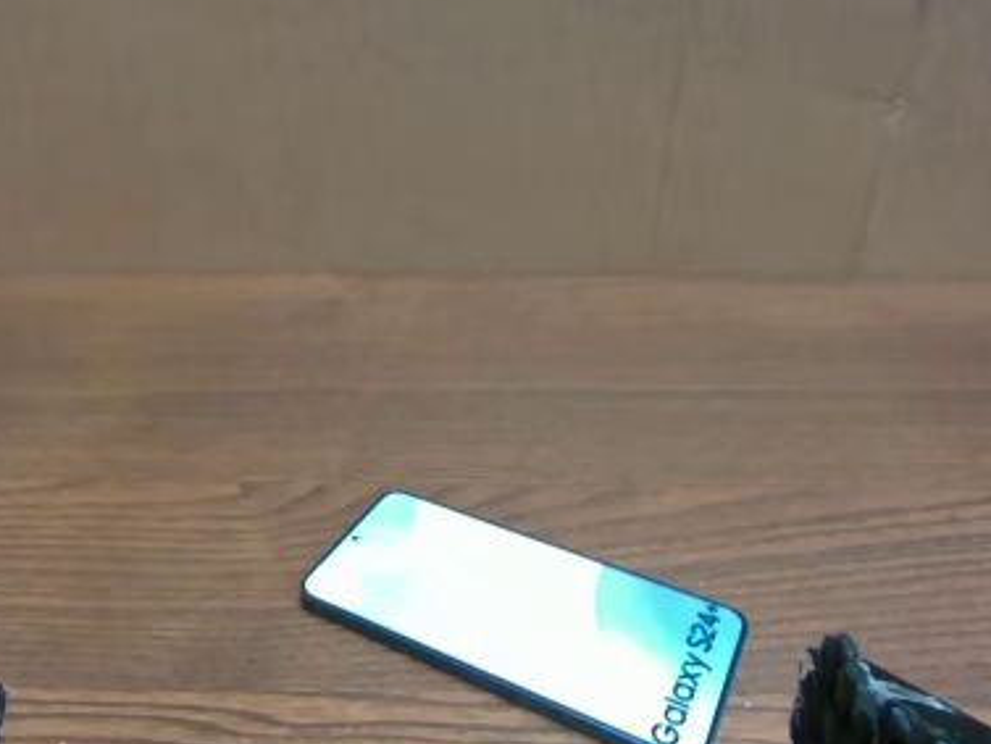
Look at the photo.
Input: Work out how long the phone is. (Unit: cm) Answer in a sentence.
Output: The estimated length of the phone is 15.6 centimetres.
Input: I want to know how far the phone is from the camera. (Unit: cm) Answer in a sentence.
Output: Looking through the camera, the phone is about 30.7 centimetres away.
